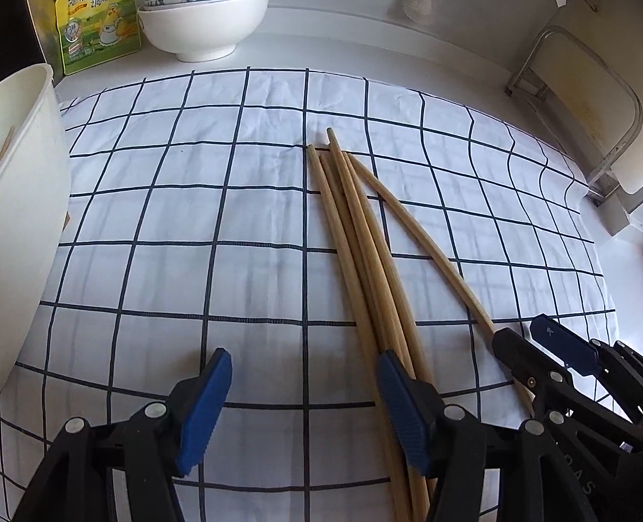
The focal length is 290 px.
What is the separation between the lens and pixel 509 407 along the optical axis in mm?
130

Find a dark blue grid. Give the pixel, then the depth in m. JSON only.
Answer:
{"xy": [209, 197], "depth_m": 0.156}

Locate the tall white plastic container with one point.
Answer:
(4, 245)

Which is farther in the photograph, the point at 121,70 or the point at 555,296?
the point at 121,70

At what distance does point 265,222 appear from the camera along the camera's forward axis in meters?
0.155

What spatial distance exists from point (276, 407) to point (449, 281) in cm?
11.7

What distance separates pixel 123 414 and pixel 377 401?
119 millimetres

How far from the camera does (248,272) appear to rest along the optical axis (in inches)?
5.52

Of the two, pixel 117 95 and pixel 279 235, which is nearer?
pixel 279 235

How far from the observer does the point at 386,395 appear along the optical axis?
102 mm

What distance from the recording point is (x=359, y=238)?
15.5 centimetres

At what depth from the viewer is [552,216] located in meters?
0.216

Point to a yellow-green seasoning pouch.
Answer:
(96, 22)

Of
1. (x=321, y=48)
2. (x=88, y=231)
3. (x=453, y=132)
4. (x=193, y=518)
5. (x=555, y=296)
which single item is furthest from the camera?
(x=321, y=48)

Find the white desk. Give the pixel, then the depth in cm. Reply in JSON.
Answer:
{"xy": [330, 31], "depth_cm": 29.7}

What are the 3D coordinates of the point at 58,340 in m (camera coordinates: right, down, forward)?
(-0.139, 0.040, 0.103)

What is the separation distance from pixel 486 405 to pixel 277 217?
158 millimetres

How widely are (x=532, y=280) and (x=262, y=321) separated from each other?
0.620ft

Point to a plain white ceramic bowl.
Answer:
(206, 26)

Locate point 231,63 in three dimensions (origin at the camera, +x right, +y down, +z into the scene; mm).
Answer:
(-89, -207, 243)

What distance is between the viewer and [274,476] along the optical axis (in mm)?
100

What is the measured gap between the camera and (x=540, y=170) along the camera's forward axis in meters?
0.223
